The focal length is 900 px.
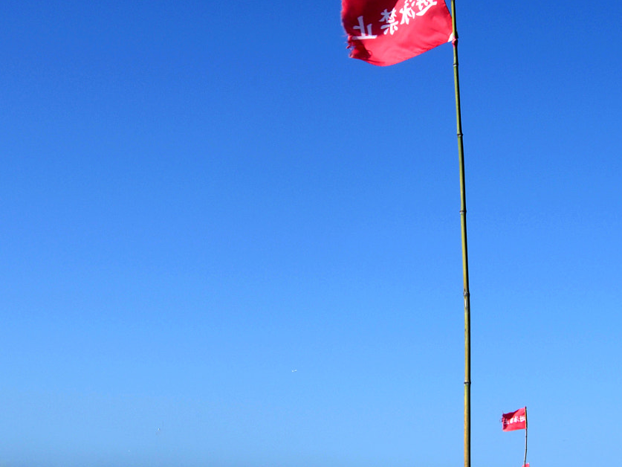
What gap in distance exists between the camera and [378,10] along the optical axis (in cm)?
1202

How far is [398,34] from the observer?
1172 cm

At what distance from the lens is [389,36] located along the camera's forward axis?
11842 millimetres

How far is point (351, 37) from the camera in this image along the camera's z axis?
39.4 feet

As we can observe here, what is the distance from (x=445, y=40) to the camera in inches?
439
